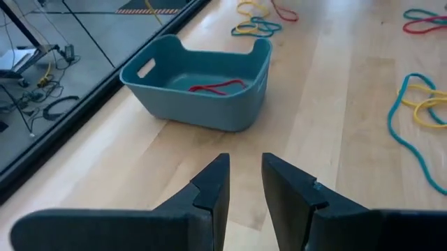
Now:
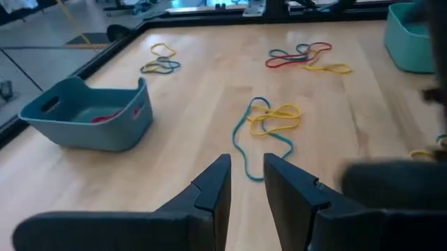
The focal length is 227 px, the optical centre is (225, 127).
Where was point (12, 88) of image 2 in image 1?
[73, 51]
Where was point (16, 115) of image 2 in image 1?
[105, 78]
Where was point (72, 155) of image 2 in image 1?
[173, 130]
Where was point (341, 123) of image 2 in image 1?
out of view
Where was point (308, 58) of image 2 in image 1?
out of view
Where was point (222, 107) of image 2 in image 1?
[358, 83]
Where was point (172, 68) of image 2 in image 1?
[271, 31]
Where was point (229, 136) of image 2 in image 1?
[382, 125]
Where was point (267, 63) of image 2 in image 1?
[407, 28]
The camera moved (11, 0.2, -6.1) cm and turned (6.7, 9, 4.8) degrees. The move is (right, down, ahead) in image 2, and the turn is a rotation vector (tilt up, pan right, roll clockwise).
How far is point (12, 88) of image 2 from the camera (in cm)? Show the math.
Match in image 1: (73, 51)
Lens distortion: small
Corrected for the turn = (73, 51) rotated by (-6.7, -9, -4.8) degrees = (15, 87)
Shift in x = 15 − 12 = 3 px, too small to triangulate
Depth ≈ 241.3 cm
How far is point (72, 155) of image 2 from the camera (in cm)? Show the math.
Match in image 1: (173, 130)
Lens distortion: small
Corrected for the turn = (173, 130) rotated by (-6.7, -9, -4.8) degrees = (135, 164)
Shift in x = 135 − 72 = 63 px
Pixels from centre = 135 − 225 = -90 px
Depth = (focal length × move right − pixels from centre × move ahead) ÷ shift = (227 × 11 − (-90) × (-6.1)) ÷ 63 = (2497 − 549) ÷ 63 = 1948 ÷ 63 = 30.9 cm
